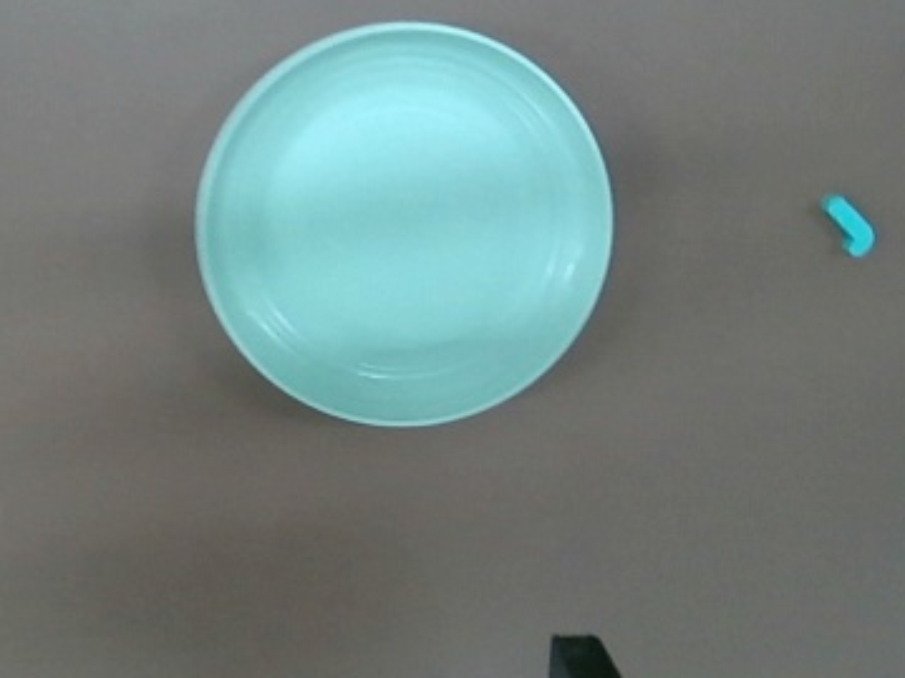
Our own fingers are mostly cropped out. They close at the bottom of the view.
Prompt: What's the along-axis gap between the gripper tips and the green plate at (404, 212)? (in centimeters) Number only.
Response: 32.9

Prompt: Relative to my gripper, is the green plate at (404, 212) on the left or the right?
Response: right

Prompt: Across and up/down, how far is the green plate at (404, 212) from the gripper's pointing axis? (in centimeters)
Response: right 4.9, up 7.0

